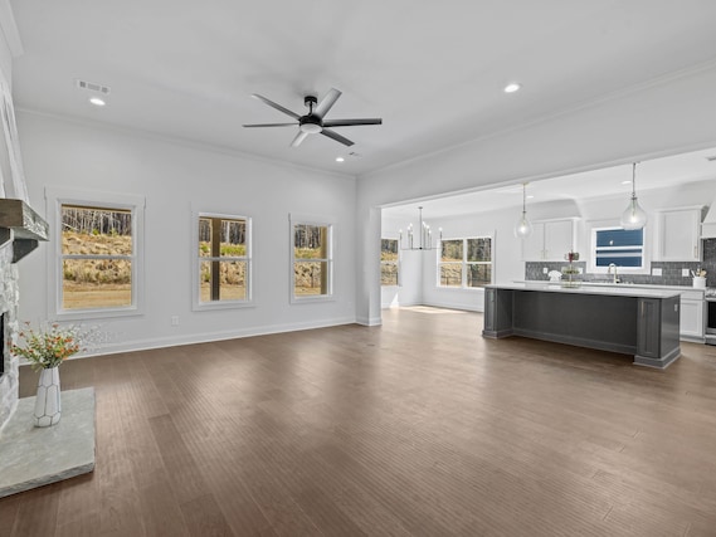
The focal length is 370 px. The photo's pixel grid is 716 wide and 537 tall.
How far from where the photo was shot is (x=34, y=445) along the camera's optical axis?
2.38 m

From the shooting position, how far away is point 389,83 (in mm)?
3739

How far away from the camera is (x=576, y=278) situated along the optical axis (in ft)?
27.5

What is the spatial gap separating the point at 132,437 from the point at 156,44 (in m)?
3.14

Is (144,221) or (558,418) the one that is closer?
(558,418)

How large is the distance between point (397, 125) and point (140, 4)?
3.05 meters

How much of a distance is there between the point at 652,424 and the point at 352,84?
3.98m

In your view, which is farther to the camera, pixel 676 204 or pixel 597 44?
pixel 676 204

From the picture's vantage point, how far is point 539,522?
5.90ft

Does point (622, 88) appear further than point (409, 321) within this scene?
No

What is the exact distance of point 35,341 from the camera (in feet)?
8.57

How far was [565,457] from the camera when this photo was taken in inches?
95.3

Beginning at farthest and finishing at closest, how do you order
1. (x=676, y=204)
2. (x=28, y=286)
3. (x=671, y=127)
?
(x=676, y=204)
(x=28, y=286)
(x=671, y=127)

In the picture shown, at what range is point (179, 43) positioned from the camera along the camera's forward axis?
3066 millimetres

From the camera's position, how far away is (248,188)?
20.2 feet

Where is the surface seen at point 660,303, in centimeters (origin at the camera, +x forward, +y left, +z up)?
(469, -379, -44)

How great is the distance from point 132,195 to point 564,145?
18.5 ft

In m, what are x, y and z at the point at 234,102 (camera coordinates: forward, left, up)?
(4.17, 1.40, 1.89)

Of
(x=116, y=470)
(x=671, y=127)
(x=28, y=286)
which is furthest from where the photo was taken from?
(x=28, y=286)

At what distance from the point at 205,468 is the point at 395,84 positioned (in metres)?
3.70

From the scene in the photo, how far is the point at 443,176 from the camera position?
19.2 feet

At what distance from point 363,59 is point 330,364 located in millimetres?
3351

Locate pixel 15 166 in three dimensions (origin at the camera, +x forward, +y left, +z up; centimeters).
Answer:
(259, 244, 73)
